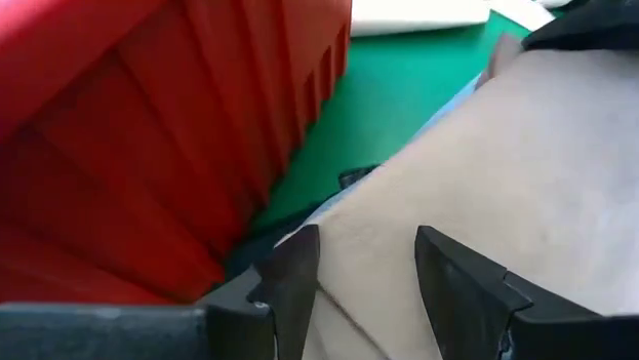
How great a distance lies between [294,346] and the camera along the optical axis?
7.6 cm

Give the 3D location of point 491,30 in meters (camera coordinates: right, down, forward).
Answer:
(0.195, -0.170, 0.370)

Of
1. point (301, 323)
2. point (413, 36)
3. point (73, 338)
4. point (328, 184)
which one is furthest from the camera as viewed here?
point (413, 36)

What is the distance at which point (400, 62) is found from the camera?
354mm

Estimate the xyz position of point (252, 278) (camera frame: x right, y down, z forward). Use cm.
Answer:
(-1.4, 2.0, 6.9)

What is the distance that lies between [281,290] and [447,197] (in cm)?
8.3

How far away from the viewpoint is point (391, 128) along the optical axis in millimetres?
308

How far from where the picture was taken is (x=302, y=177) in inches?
11.10

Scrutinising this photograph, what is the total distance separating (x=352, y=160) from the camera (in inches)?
11.44

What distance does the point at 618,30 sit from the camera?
0.15 m

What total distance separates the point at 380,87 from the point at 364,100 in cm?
2.3

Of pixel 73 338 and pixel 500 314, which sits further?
pixel 500 314

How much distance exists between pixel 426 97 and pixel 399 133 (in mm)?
55

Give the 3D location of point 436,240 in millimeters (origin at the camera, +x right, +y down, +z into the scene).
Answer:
(32, 17, 90)

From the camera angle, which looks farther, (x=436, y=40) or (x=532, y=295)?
(x=436, y=40)

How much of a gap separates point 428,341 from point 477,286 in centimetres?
4.8

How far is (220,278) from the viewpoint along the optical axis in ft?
0.69

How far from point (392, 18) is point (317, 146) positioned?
0.610 feet

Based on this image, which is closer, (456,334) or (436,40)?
(456,334)

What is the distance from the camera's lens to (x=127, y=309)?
0.04 m

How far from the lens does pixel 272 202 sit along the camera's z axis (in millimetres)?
270

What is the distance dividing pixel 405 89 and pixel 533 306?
301 mm

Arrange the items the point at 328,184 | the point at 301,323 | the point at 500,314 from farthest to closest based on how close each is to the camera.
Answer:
the point at 328,184 → the point at 301,323 → the point at 500,314
